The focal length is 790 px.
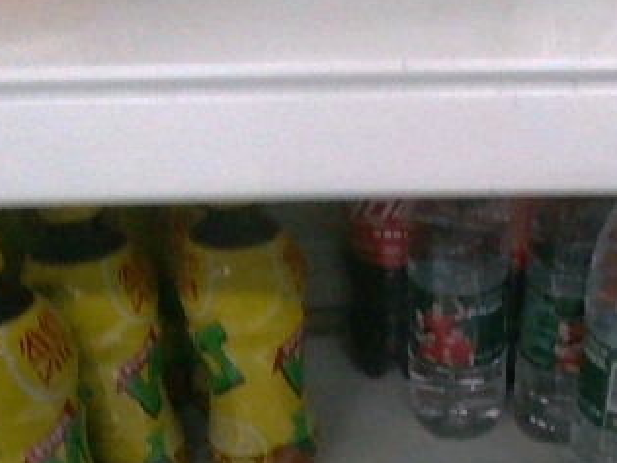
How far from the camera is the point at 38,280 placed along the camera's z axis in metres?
0.401

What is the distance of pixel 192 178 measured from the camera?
8.97 inches

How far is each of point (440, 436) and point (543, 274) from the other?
0.137m

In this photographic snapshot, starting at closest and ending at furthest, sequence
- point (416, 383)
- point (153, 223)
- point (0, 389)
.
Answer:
point (0, 389) → point (153, 223) → point (416, 383)

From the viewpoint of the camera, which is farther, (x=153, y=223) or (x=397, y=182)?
(x=153, y=223)

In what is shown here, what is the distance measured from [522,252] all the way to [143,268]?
22.0cm

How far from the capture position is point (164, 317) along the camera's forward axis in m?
0.482

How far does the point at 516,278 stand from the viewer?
0.482 m

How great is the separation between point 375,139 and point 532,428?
34.4 centimetres

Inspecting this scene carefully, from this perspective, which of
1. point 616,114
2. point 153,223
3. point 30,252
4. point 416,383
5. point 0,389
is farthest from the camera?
point 416,383

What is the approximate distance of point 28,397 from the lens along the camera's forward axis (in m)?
0.357

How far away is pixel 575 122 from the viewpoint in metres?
0.210

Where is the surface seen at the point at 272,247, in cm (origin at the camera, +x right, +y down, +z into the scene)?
(-1.7, 0.9, 41.3)

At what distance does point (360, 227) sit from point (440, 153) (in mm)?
305

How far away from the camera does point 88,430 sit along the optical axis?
0.429m

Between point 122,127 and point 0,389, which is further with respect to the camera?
point 0,389

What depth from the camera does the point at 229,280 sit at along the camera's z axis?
0.404 meters

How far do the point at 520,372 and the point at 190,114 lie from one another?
1.122ft

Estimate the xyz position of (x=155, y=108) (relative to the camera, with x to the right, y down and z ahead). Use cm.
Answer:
(-4.0, -3.2, 22.2)

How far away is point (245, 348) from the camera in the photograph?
0.418 metres

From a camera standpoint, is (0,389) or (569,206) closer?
(0,389)

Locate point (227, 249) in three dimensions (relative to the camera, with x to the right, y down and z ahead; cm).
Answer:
(-3.9, 1.0, 40.6)

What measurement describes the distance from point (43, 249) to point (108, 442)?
0.358 ft
